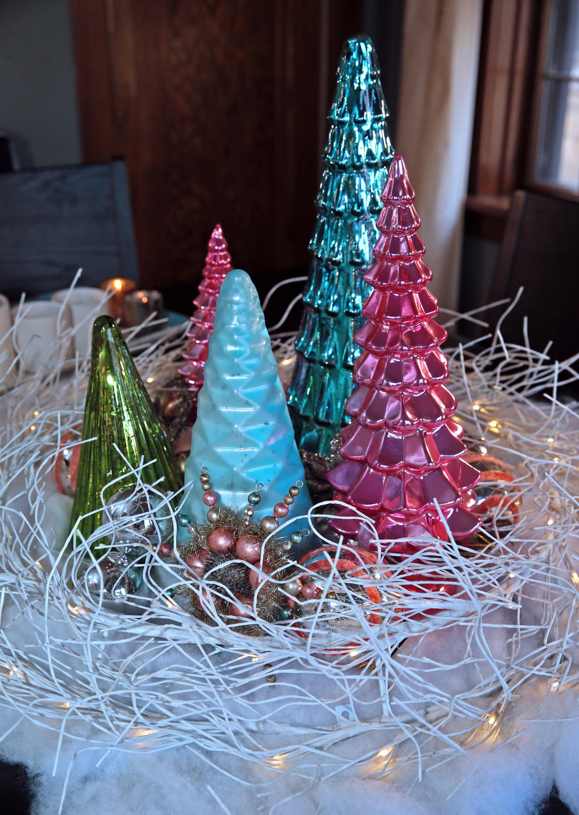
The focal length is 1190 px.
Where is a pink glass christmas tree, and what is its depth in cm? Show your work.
Location: (403, 399)
Edges: (396, 155), (406, 553)
Apparent size = sqrt((406 - 396)**2 + (553 - 155)**2) = 398 px
True size ~ 31.5 cm
Depth = focal length * true size / apparent size = 1190 * 31.5 / 398 = 94.2 cm
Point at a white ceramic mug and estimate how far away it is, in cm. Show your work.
Location: (39, 332)
Edges: (25, 371), (51, 303)
Apparent size = sqrt((51 - 25)**2 + (371 - 303)**2) = 73 px
True size ~ 8.5 cm
Depth = focal length * true size / apparent size = 1190 * 8.5 / 73 = 138.6 cm
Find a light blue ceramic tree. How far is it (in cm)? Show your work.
Location: (244, 411)
Edges: (236, 269), (258, 516)
Apparent size = sqrt((258 - 236)**2 + (516 - 269)**2) = 248 px
True size ~ 19.7 cm
Depth = focal length * true size / apparent size = 1190 * 19.7 / 248 = 94.5 cm
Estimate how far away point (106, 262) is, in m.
1.959
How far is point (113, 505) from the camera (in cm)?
94.1
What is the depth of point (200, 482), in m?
0.960
